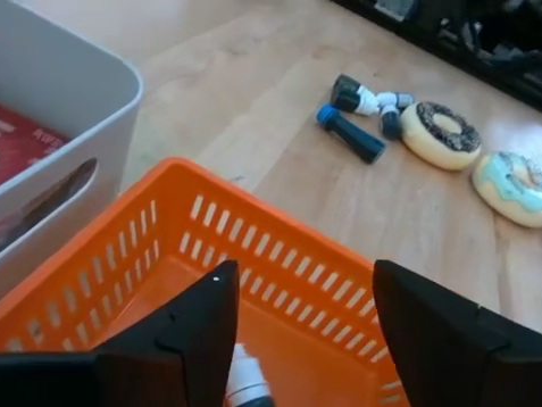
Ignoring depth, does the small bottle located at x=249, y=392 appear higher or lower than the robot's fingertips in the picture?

lower

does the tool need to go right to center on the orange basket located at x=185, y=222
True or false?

false

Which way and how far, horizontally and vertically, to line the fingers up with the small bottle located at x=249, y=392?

left by 1.9 cm, down by 7.0 cm

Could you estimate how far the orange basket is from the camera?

17.8 cm

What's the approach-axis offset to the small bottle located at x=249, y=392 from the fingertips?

2.2 cm

